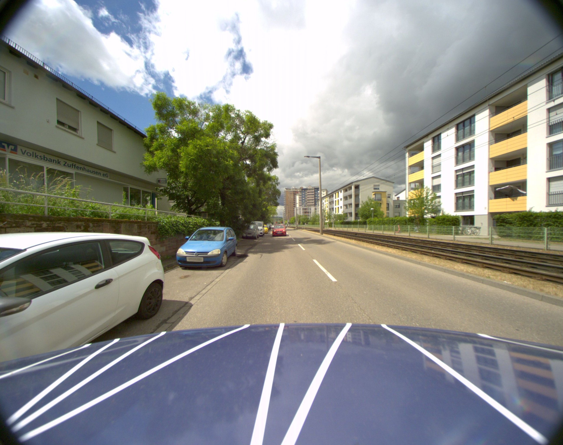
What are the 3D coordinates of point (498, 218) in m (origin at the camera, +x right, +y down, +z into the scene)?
(17.96, -0.56, 16.43)

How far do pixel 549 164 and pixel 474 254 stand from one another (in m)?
14.1

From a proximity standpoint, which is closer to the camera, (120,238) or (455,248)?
(120,238)

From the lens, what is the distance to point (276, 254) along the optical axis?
10.7 meters

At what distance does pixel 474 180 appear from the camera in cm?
2155

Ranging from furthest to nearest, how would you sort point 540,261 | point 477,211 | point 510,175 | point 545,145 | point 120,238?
1. point 477,211
2. point 510,175
3. point 545,145
4. point 540,261
5. point 120,238

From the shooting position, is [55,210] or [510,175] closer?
[55,210]

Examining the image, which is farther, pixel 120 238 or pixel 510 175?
pixel 510 175

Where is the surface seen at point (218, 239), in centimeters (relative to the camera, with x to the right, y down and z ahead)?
(-285, 68, 877)

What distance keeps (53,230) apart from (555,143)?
2892 centimetres

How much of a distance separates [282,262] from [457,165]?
27.0 metres

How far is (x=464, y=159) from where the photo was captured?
74.6ft

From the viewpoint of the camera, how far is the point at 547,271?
20.6 feet

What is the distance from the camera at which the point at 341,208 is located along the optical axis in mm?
68108

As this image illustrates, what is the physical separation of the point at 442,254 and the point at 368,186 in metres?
52.5

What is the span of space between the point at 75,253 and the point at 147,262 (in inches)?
46.7

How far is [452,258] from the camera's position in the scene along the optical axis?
887cm

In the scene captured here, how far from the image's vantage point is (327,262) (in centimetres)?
797

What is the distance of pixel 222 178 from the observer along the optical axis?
11069mm

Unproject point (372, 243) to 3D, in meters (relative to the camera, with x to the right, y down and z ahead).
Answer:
(6.76, 1.39, 14.95)

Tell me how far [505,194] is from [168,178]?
3254 cm

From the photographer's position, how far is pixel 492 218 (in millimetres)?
16701

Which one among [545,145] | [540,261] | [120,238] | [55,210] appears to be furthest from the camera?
[545,145]
